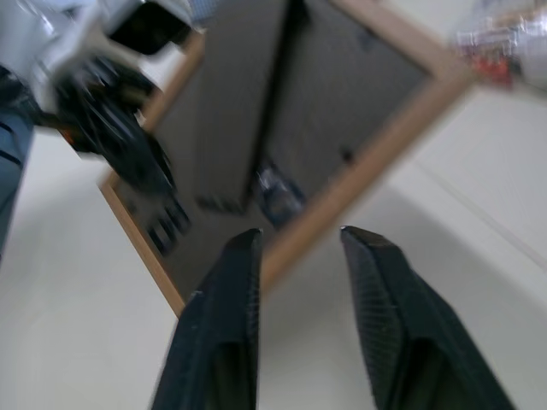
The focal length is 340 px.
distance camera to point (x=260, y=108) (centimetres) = 15.4
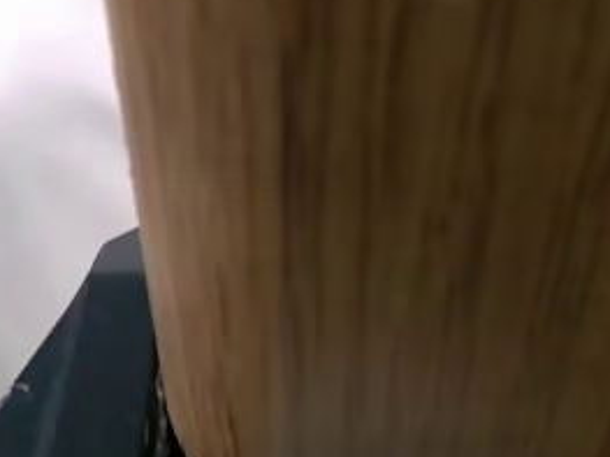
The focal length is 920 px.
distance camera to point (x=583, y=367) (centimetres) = 5.5
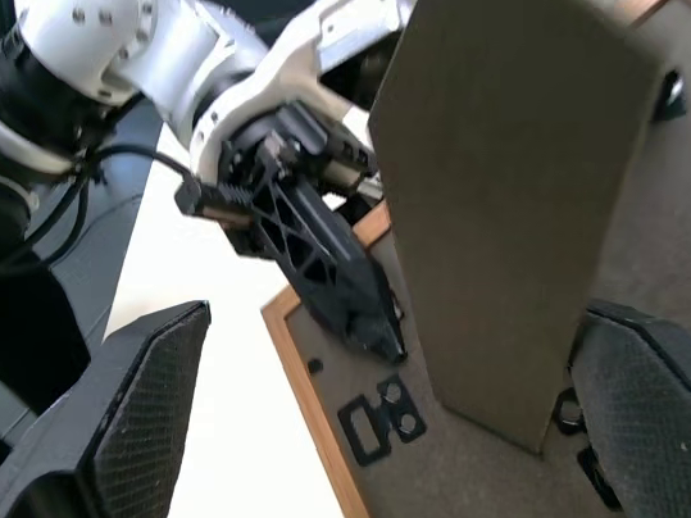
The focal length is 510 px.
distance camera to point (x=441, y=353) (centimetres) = 13.2
